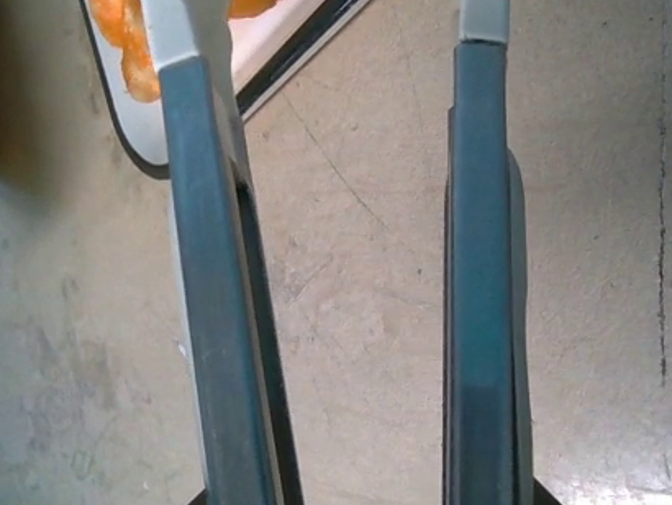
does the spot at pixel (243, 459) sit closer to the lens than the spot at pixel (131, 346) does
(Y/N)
Y

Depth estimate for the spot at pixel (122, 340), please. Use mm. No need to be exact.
344 mm

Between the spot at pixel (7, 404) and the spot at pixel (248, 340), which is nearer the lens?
the spot at pixel (248, 340)

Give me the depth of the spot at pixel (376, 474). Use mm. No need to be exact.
200 mm

